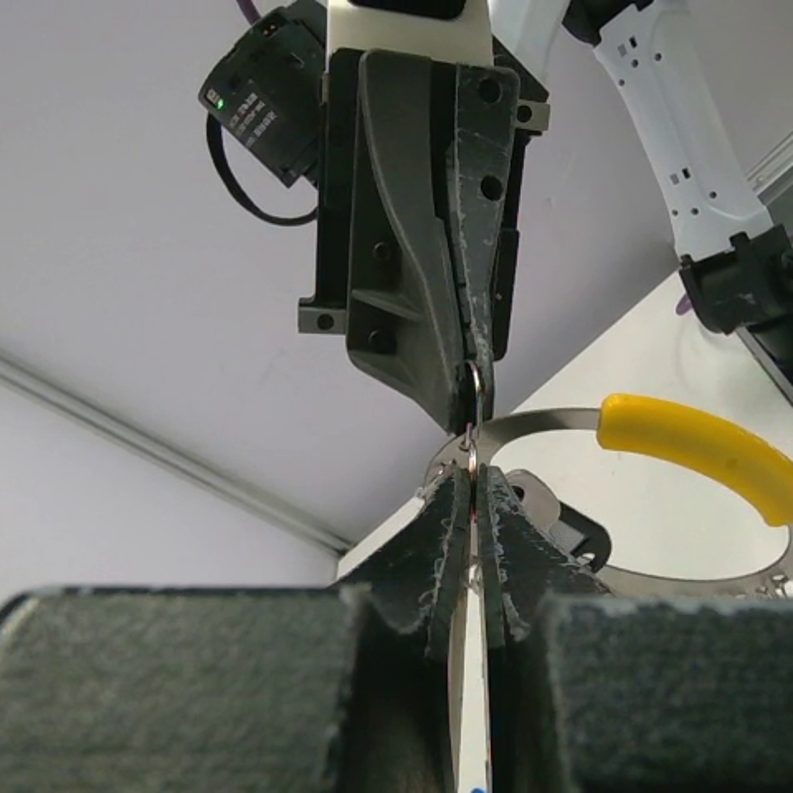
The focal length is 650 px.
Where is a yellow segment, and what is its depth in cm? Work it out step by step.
Position in the image: (684, 436)
Endpoints: (703, 475), (729, 421)
Size in pixels = √((729 - 703)² + (475 - 421)²) = 60 px
Real size ≈ 1.5 cm
Distance = focal length · real size / size in pixels = 650 · 1.5 / 60 = 16.2 cm
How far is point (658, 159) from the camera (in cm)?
49.9
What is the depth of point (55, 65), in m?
0.656
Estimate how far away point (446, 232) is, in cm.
19.6
